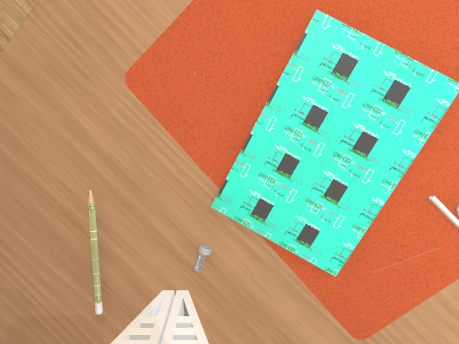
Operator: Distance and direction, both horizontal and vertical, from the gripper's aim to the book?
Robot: Right by 11.0 centimetres, up by 0.1 centimetres.
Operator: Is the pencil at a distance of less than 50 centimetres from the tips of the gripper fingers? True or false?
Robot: True.
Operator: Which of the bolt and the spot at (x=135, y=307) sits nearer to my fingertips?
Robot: The bolt.
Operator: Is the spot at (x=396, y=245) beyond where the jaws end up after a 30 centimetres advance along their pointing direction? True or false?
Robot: False.
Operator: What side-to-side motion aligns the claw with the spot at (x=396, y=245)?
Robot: Right by 17.7 centimetres.
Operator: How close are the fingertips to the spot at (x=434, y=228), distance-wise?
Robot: 29.5 centimetres.
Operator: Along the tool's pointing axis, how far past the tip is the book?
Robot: 20.7 centimetres.
